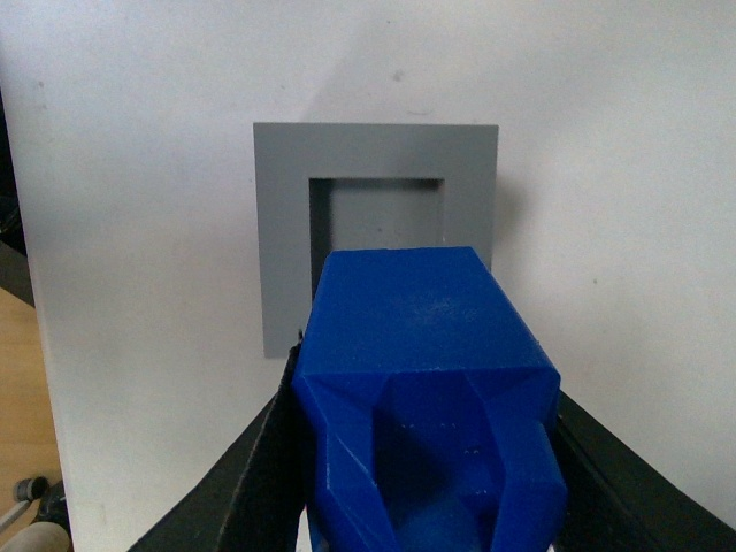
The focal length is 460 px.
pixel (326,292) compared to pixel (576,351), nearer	pixel (326,292)
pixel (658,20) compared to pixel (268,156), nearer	pixel (268,156)
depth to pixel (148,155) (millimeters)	239
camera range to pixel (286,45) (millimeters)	234
